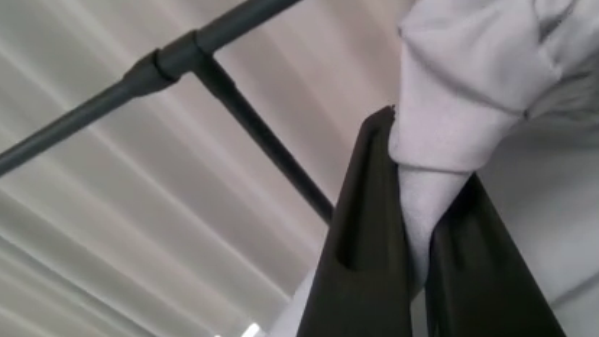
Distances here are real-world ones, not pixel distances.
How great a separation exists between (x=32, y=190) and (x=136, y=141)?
0.35m

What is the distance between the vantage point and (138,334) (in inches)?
70.56

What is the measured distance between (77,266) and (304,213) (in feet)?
2.45

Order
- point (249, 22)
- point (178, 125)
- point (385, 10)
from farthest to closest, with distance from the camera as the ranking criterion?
1. point (178, 125)
2. point (385, 10)
3. point (249, 22)

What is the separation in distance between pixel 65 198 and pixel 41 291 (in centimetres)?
43.3

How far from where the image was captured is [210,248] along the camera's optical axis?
1.56 metres

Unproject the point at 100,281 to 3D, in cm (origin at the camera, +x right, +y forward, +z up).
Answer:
(-63.4, 164.0, -36.3)

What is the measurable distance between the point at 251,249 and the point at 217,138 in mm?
443

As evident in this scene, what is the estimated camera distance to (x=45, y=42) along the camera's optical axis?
3.660 feet

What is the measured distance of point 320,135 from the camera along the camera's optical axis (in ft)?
4.13

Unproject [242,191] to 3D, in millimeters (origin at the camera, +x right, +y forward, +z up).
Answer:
(-160, 1423, -67)

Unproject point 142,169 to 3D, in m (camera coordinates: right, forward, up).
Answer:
(-0.423, 1.361, -0.002)

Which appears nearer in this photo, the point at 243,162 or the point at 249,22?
the point at 249,22

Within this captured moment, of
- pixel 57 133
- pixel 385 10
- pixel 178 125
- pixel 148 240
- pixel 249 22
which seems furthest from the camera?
pixel 148 240

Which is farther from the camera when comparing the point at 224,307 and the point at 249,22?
the point at 224,307

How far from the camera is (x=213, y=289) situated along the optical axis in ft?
5.53

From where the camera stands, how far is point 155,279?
1.65 metres

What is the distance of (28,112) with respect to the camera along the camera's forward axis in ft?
4.06

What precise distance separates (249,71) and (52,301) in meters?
1.12

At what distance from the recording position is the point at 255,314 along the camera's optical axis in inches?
69.52

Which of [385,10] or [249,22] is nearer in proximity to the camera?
[249,22]

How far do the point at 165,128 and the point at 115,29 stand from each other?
291 millimetres

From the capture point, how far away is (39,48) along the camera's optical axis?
44.27 inches
